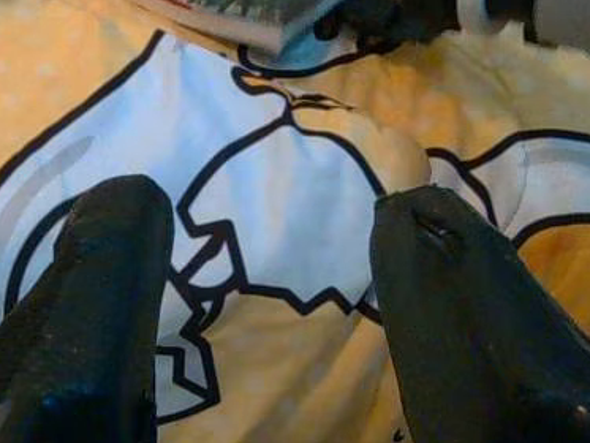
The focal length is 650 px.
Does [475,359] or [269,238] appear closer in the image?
[475,359]

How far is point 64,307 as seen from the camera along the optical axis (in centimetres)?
6.9

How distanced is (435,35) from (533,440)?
0.328 m

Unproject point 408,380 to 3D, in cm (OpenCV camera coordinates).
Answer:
(1.5, 2.1, 9.0)

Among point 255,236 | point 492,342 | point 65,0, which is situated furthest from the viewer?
point 65,0

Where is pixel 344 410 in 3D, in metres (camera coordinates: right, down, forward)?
(0.025, 0.101, 0.366)

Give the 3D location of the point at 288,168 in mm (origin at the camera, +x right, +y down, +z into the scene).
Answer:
(-4, -27, 336)

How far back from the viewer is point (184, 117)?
342mm

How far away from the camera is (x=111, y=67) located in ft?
1.161

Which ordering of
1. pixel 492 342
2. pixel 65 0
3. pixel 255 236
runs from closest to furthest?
pixel 492 342, pixel 255 236, pixel 65 0

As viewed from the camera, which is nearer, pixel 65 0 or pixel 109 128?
pixel 109 128

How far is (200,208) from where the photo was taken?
32.3 cm

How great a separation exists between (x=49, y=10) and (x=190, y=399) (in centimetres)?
24.5

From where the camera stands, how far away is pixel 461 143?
0.372m

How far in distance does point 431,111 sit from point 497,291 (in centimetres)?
31.6

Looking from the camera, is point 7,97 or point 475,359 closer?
point 475,359

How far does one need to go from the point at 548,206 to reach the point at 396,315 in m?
0.299

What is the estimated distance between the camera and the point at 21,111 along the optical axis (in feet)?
1.085

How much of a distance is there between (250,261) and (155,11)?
0.179 meters

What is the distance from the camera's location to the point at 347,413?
1.209ft

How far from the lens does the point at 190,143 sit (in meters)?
0.335

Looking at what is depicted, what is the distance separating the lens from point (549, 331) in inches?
2.83
